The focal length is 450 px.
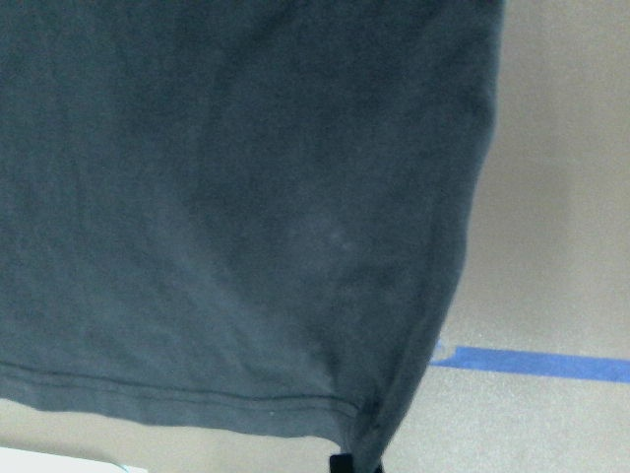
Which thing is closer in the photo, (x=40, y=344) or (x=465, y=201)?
(x=465, y=201)

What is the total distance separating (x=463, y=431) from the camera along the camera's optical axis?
0.193 meters

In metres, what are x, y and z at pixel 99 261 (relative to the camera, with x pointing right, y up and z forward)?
(-0.090, -0.011, 0.190)

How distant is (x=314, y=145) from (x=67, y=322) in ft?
0.447

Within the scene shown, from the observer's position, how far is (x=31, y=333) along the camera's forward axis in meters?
0.208

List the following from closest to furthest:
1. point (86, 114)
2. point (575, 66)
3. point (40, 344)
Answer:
point (575, 66) < point (86, 114) < point (40, 344)

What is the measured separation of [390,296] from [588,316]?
74 mm

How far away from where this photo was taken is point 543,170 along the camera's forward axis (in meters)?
0.158

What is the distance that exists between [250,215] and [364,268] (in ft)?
0.158

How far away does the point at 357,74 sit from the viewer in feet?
0.512

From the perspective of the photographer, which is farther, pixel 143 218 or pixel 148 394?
pixel 148 394

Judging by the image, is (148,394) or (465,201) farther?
(148,394)

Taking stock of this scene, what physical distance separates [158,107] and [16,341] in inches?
5.22

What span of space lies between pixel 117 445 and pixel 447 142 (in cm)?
21.0

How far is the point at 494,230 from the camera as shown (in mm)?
166

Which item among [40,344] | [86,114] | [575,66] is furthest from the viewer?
[40,344]

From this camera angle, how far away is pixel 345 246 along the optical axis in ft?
0.565

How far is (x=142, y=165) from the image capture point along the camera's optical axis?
0.579 ft

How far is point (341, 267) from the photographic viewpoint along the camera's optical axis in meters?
0.175

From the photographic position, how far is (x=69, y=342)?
8.10 inches

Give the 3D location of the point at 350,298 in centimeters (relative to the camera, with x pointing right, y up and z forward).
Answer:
(1.4, -2.5, 17.8)

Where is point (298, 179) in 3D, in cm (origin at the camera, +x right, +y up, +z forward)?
(-0.6, 2.0, 16.8)

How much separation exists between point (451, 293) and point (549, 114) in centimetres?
7.0
